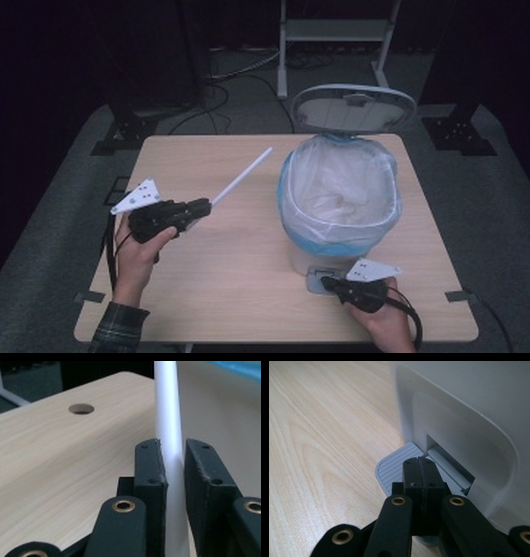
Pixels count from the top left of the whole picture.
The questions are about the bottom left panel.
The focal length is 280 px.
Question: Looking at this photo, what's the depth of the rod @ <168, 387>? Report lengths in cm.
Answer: around 12.6 centimeters

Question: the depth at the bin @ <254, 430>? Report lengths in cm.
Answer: around 24.1 centimeters

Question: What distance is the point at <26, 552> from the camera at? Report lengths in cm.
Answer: around 5.9 centimeters

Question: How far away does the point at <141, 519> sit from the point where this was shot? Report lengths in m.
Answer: around 0.066 meters

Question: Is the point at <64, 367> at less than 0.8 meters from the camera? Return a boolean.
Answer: false

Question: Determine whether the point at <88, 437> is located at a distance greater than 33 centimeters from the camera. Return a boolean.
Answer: true

